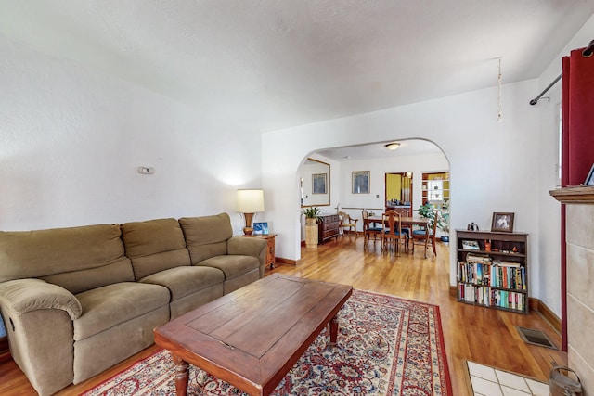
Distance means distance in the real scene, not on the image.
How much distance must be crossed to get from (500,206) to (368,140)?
1.79 m

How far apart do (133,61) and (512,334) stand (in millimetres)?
4224

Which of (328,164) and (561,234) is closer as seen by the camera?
(561,234)

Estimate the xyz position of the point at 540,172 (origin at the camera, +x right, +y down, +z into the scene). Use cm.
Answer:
(261, -27, 250)

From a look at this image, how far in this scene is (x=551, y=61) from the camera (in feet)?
7.27

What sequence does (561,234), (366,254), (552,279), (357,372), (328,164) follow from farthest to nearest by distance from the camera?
1. (328,164)
2. (366,254)
3. (552,279)
4. (561,234)
5. (357,372)

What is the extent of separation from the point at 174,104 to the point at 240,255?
2172 millimetres

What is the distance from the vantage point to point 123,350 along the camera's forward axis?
171 centimetres

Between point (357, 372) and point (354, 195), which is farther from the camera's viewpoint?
point (354, 195)

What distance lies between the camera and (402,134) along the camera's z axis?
10.7 ft

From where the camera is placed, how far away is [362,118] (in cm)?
355

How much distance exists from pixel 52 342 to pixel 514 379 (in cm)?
293

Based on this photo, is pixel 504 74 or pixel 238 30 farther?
pixel 504 74

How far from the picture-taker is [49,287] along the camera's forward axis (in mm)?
1503

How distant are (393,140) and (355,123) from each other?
0.65m

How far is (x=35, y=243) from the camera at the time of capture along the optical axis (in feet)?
5.84

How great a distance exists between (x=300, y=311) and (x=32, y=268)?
1.99m

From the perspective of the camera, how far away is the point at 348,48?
1.97 meters

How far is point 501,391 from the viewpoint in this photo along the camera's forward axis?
1438mm

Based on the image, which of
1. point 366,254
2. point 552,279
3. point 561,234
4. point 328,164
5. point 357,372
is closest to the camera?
point 357,372

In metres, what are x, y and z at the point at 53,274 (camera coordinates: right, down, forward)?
(-1.89, 0.60, 1.81)

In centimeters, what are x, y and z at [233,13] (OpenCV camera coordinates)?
(-43, -126, 159)

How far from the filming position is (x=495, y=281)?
2555 millimetres
